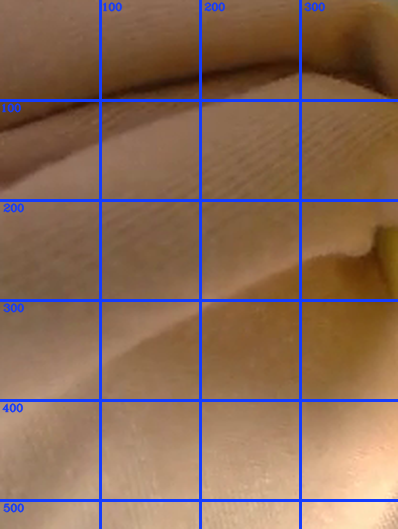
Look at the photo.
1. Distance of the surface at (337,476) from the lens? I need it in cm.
In this image, the depth of the surface at (337,476) is roughly 9.0 cm.
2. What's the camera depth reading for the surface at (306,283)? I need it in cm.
The surface at (306,283) lies at roughly 8.3 cm from the camera.
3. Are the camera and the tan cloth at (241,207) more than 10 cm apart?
no
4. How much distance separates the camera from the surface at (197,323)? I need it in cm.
The range from the camera to the surface at (197,323) is 8.0 cm.
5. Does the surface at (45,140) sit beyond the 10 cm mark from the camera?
no
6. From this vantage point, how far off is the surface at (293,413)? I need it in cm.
In camera coordinates, the surface at (293,413) has a depth of 8.5 cm.
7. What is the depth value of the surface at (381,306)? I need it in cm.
The depth of the surface at (381,306) is 8.8 cm.
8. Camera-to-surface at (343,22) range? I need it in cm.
In this image, the depth of the surface at (343,22) is roughly 7.6 cm.
